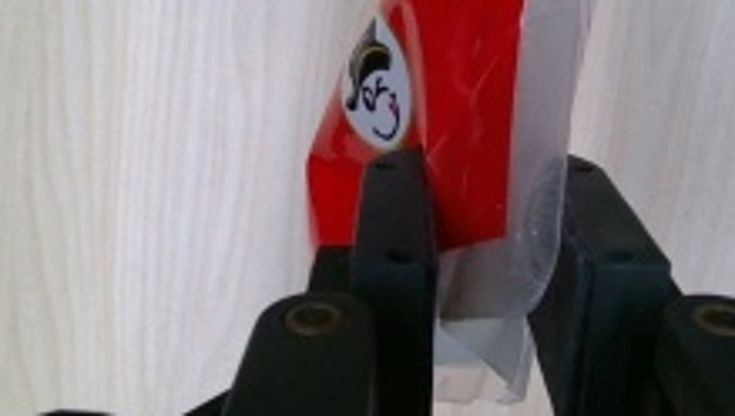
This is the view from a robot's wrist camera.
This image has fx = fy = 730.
Query: What's the depth of the point at [283, 239] in this frame?
Result: ~14.6 inches
Query: What's the depth of the point at [693, 286] in this frame?
Result: ~13.0 inches
Query: What's the depth of the point at [243, 179] in this frame?
Result: ~14.6 inches
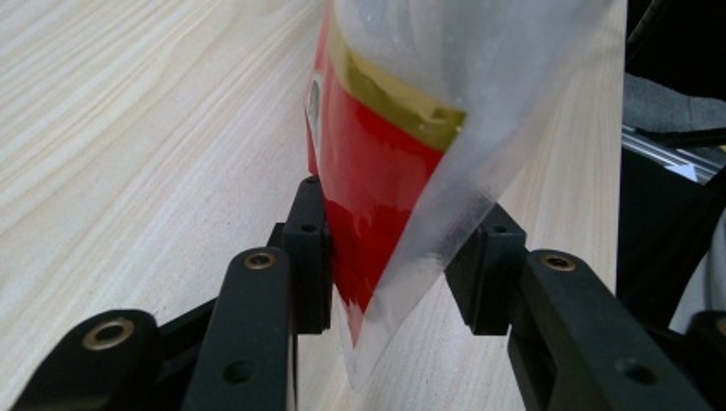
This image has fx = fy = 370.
Query: What's the depth of the point at [137, 170] in this frame?
Result: ~6.8 inches
Query: What's the depth of the point at [283, 339] in this frame?
Result: ~2.2 inches
Query: What's the depth of the point at [286, 273] in this frame?
Result: ~2.9 inches
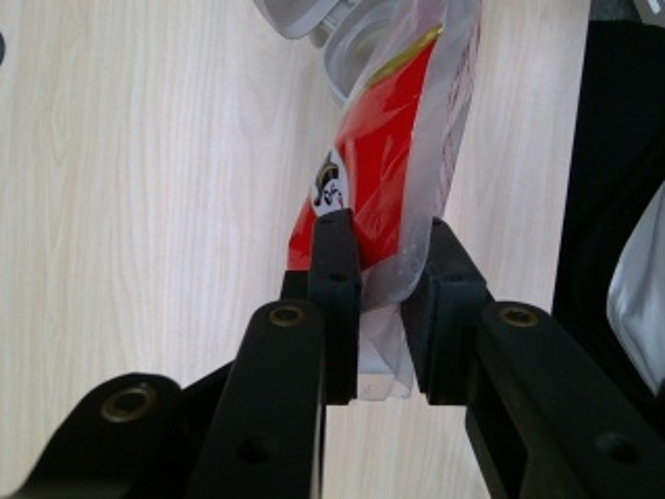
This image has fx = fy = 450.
Query: What's the depth of the point at [553, 96] in this frame?
Result: ~13.4 inches
Query: What's the depth of the point at [233, 219] in this frame?
Result: ~15.0 inches
Query: What's the depth of the point at [229, 433] in this frame?
Result: ~2.1 inches
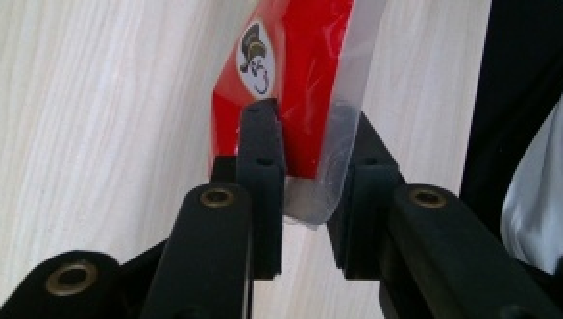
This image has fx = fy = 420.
Query: What's the depth of the point at [281, 127] in this frame?
Result: ~4.1 inches
Query: What's the depth of the point at [279, 210] in this frame?
Result: ~3.4 inches
Query: What's the depth of the point at [254, 125] in this frame?
Result: ~4.0 inches
